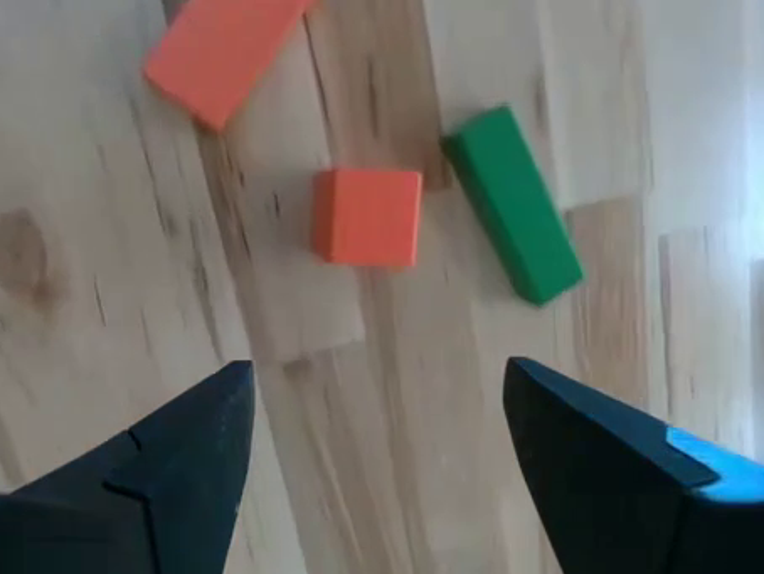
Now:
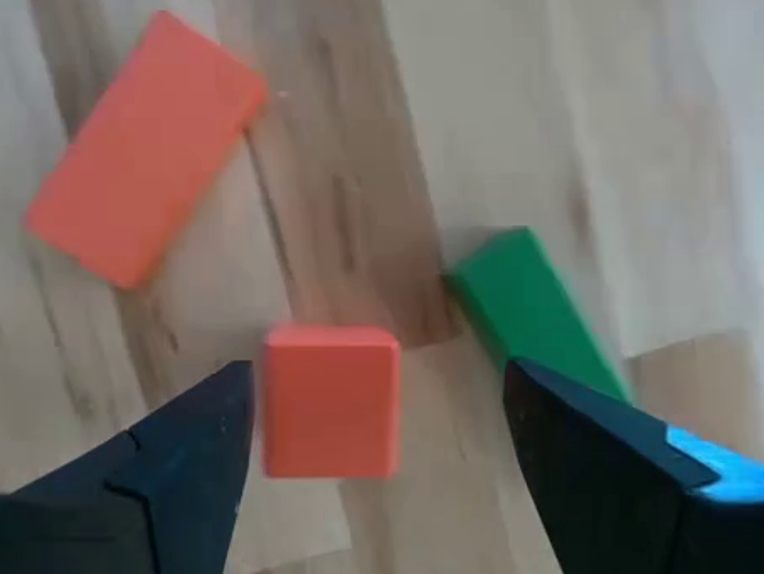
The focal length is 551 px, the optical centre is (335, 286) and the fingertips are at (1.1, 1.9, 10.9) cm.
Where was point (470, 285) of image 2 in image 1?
[464, 141]
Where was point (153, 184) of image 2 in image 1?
[243, 49]
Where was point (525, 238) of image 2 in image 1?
[507, 115]
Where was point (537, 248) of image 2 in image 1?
[515, 124]
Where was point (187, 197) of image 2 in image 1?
[264, 64]
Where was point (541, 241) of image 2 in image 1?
[517, 119]
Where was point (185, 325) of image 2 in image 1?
[251, 166]
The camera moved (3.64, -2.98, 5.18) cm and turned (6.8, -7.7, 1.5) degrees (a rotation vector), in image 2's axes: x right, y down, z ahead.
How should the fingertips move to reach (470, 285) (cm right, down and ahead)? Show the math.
In image 1: (464, 141)
Lens distortion: small
Corrected for the turn = (464, 141) rotated by (-6.8, 7.7, -1.5) degrees = (538, 200)
Disparity in y = 200 - 285 = -85 px
Pixels from centre = 200 - 286 = -86 px
Depth = (focal length * move down - pixels from centre * move ahead) / disparity = (551 * (-2.98) - (-86) * 5.18) / (-85) = (-1641.98 - (-445.48)) / (-85) = -1196.5 / (-85) = 14.1 cm
Right of the camera = (x - centre x) * depth / focal length = (470 - 335) * 14.1 / 551 = 3.5 cm
Down from the camera = (y - centre y) * depth / focal length = (285 - 286) * 14.1 / 551 = 0.0 cm
Offset = (right, down, depth) - fingertips = (3.5, 0.0, 14.1) - (1.1, 1.9, 10.9) = (2.4, -1.9, 3.2) cm
Would the fingertips close on that exact spot? no
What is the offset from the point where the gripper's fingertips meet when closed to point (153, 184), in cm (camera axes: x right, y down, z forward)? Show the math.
In image 1: (243, 49)
Lens distortion: small
Corrected for the turn = (243, 49) rotated by (-6.8, 7.7, -1.5) degrees = (315, 127)
Disparity in x = 315 - 153 = 162 px
Pixels from centre = 315 - 335 = -20 px
Depth = (focal length * move right - pixels from centre * move ahead) / disparity = (551 * 3.64 - (-20) * 5.18) / 162 = (2005.64 - (-103.6)) / 162 = 2109.24 / 162 = 13.0 cm
Right of the camera = (x - centre x) * depth / focal length = (153 - 335) * 13.0 / 551 = -4.3 cm
Down from the camera = (y - centre y) * depth / focal length = (184 - 286) * 13.0 / 551 = -2.4 cm
Offset = (right, down, depth) - fingertips = (-4.3, -2.4, 13.0) - (1.1, 1.9, 10.9) = (-5.4, -4.3, 2.1) cm
Would the fingertips close on that exact spot? no
